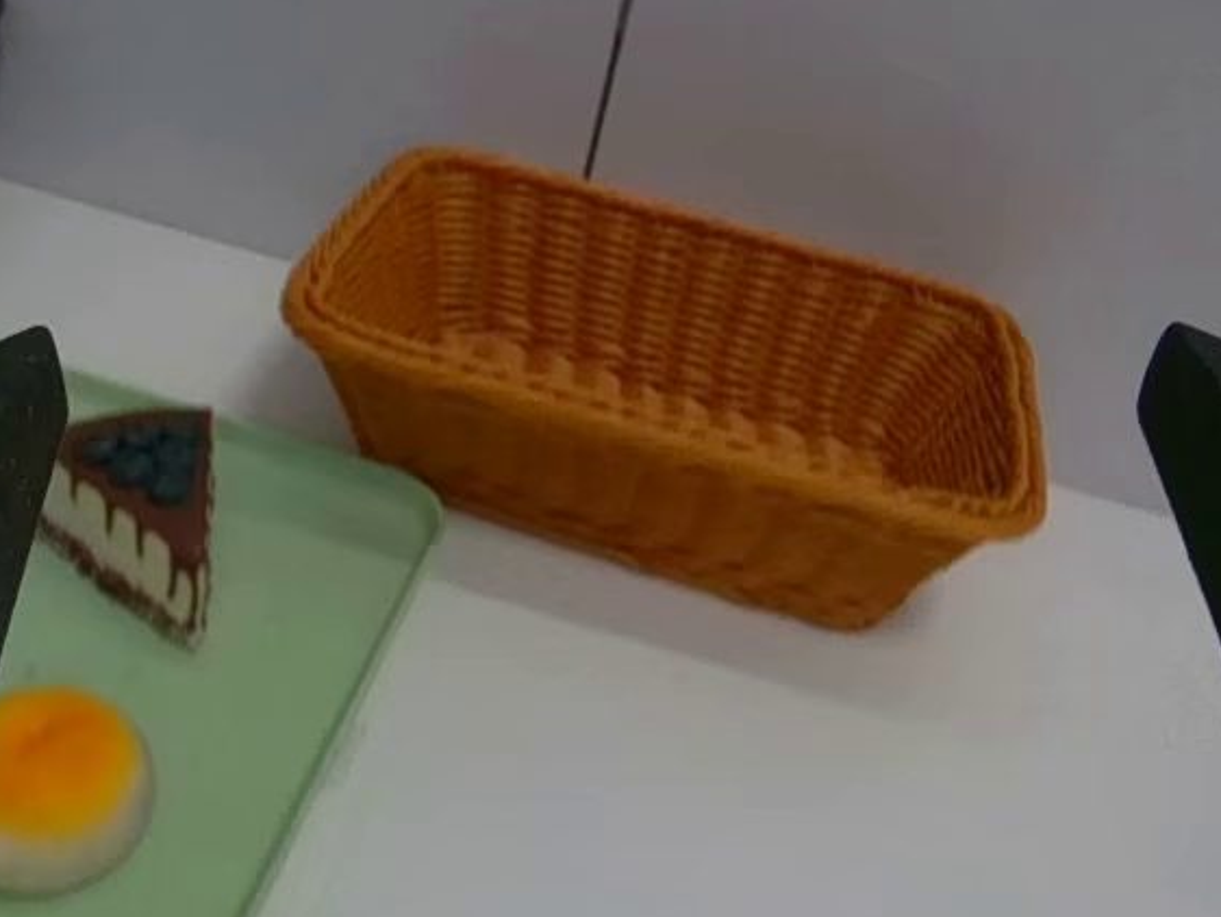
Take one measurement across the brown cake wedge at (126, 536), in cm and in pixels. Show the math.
Actual size ≈ 6.8 cm
Edge pixels: (124, 604), (131, 413)
Size in pixels = √((131 − 124)² + (604 − 413)²) = 191 px
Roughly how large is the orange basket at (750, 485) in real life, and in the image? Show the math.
Actual size ≈ 28.5 cm
Edge pixels: (290, 284), (1044, 500)
Size in pixels = √((1044 − 290)² + (500 − 284)²) = 784 px
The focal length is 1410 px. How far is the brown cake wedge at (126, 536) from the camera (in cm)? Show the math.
Distance = focal length × actual size ÷ size in pixels = 1410 × 6.8 ÷ 191 = 50.2 cm
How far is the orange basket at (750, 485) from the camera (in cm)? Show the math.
Distance = focal length × actual size ÷ size in pixels = 1410 × 28.5 ÷ 784 = 51.3 cm
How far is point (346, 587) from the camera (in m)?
0.527
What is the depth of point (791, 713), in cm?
51.6
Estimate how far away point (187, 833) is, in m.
0.427
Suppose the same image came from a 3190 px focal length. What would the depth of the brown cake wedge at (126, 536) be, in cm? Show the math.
Distance = focal length × actual size ÷ size in pixels = 3190 × 6.8 ÷ 191 = 113.6 cm
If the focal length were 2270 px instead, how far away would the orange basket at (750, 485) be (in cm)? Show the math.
Distance = focal length × actual size ÷ size in pixels = 2270 × 28.5 ÷ 784 = 82.5 cm
